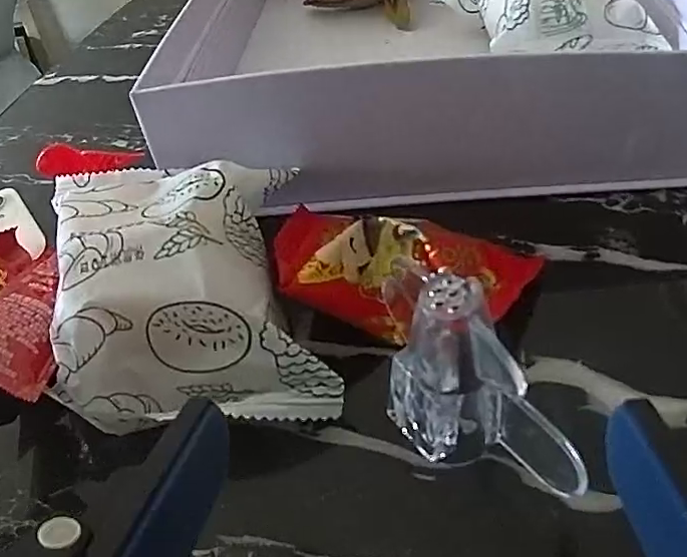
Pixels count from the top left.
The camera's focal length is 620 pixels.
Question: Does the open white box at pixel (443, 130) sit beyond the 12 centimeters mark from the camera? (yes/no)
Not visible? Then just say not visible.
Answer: yes

